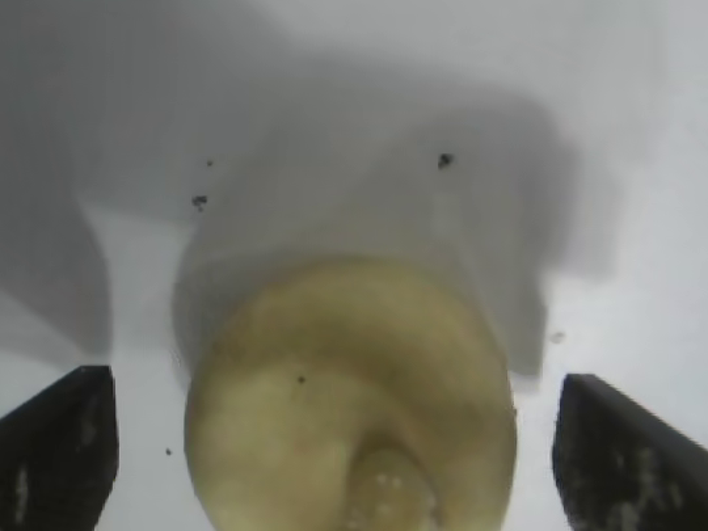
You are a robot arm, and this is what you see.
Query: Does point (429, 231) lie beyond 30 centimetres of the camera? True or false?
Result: False.
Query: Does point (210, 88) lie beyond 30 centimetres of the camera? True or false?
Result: False.
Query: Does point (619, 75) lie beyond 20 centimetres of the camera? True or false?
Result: False.
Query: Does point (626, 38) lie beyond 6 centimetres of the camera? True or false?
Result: True.
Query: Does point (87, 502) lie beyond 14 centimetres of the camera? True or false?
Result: False.
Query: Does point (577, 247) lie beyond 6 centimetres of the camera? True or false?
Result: True.
